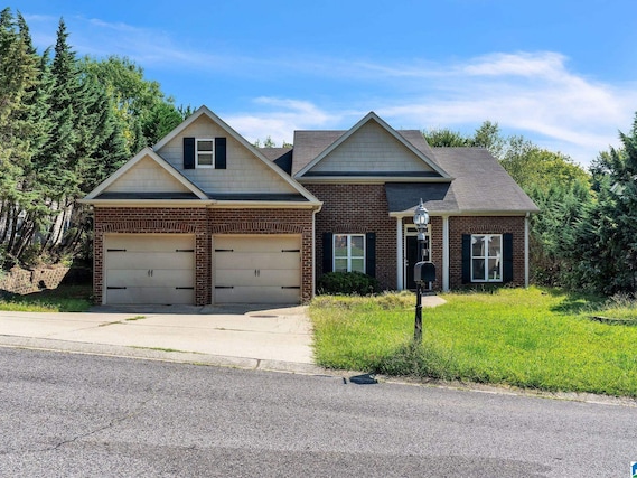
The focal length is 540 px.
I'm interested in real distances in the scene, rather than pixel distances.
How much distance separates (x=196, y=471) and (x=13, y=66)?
17.9 metres

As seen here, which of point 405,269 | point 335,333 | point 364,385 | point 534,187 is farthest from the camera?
point 534,187

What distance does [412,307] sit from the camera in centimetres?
1587

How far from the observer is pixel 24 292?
24016 millimetres

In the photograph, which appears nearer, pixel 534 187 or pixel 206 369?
pixel 206 369

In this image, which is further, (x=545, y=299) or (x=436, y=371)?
(x=545, y=299)

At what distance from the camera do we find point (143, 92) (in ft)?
200

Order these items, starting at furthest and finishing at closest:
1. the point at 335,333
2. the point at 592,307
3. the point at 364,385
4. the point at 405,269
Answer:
the point at 405,269, the point at 592,307, the point at 335,333, the point at 364,385

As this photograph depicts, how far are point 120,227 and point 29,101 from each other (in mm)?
8435

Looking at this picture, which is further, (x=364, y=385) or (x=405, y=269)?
(x=405, y=269)

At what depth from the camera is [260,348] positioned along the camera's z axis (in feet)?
32.0

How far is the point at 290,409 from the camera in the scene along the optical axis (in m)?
6.31

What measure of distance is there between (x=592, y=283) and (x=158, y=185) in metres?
15.4

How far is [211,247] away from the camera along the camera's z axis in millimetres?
16883

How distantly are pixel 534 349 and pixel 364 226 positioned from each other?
448 inches

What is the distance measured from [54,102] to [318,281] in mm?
15613

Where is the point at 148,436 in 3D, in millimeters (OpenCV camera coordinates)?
(-1648, 1907, 5262)

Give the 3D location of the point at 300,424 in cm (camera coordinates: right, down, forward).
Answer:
(-19, 197, 577)

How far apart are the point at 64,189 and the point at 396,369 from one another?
64.9ft

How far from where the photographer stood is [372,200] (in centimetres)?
2084

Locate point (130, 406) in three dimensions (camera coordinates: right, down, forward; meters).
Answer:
(-2.12, 1.89, 6.11)

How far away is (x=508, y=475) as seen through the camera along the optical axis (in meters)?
4.69

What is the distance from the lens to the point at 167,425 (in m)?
5.56
